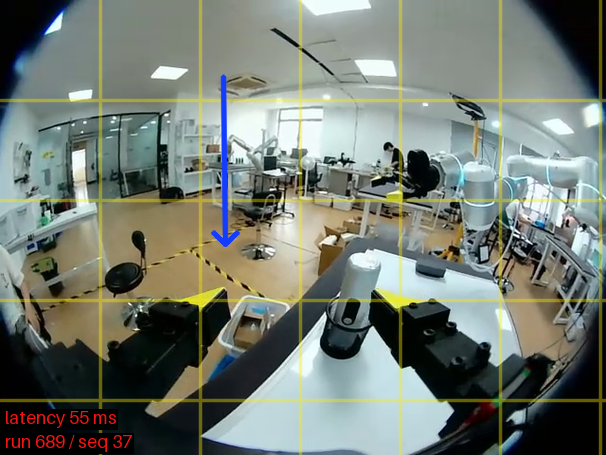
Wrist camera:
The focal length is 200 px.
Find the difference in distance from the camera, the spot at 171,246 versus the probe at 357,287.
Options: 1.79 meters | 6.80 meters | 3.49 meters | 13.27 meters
1.79 meters
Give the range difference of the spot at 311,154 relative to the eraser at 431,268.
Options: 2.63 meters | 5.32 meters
5.32 meters
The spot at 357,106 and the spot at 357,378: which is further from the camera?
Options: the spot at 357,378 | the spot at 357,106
the spot at 357,106
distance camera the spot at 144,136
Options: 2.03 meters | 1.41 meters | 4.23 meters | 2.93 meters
4.23 meters
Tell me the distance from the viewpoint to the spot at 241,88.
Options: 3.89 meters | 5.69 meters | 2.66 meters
3.89 meters
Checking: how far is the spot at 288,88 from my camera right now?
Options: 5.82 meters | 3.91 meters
3.91 meters
